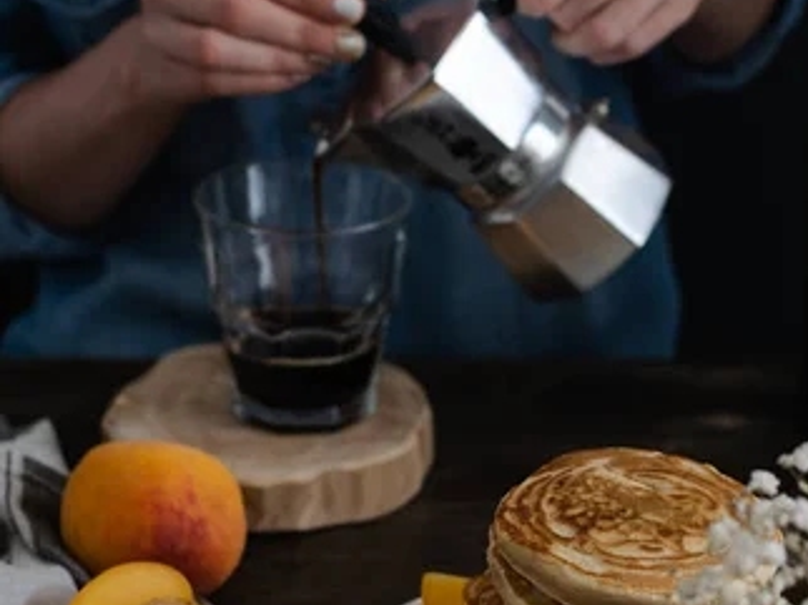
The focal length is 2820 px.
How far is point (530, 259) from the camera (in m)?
1.20
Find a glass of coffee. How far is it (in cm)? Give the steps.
Pixel: (304, 284)
Edges: (299, 164), (307, 428)
Span in pixels = sqrt((307 - 299)**2 + (428 - 164)**2) = 264 px
Physical span ~ 11.4 cm
Depth = focal length * physical span / span in pixels = 2820 * 11.4 / 264 = 121.8 cm
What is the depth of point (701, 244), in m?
1.61
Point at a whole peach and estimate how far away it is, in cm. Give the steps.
Pixel: (156, 510)
Edges: (66, 490), (247, 530)
Span in pixels = sqrt((247 - 66)**2 + (530 - 490)**2) = 185 px
Physical span ~ 7.1 cm
Depth = focal length * physical span / span in pixels = 2820 * 7.1 / 185 = 108.2 cm
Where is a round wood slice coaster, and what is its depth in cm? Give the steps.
Pixel: (284, 458)
Edges: (111, 402), (425, 475)
Span in pixels = sqrt((425 - 111)**2 + (475 - 402)**2) = 322 px
Physical span ~ 13.5 cm
Depth = focal length * physical span / span in pixels = 2820 * 13.5 / 322 = 118.2 cm
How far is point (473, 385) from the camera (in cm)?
129.5
